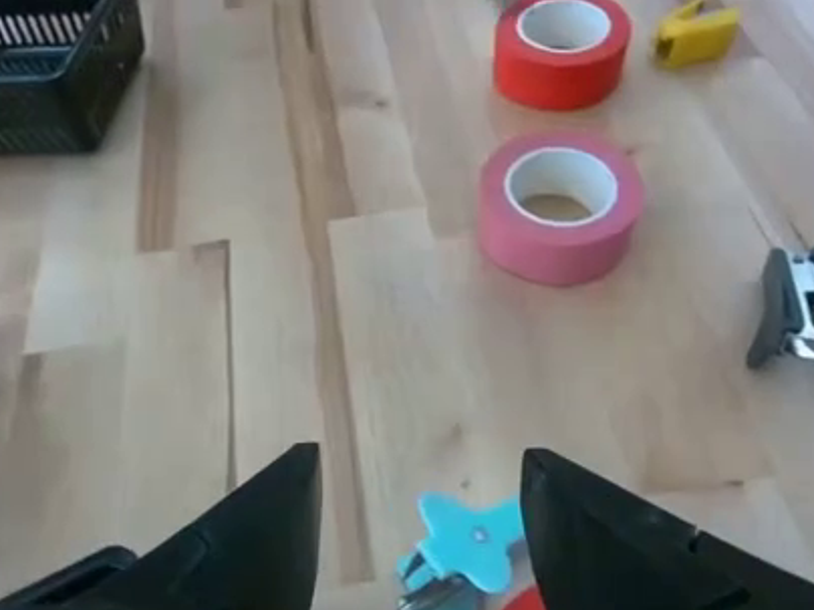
Turn the image a quarter turn counterclockwise. Which of the pink tape roll or the blue stapler remover would then be further right?
1: the pink tape roll
2: the blue stapler remover
2
If the camera moved only as far as the blue stapler remover is away, would it still fall short of the pink tape roll?
1: no
2: yes
2
In a camera coordinate system whose z axis points into the scene, would the pink tape roll sit at a higher z than the blue stapler remover?
1: yes
2: no
1
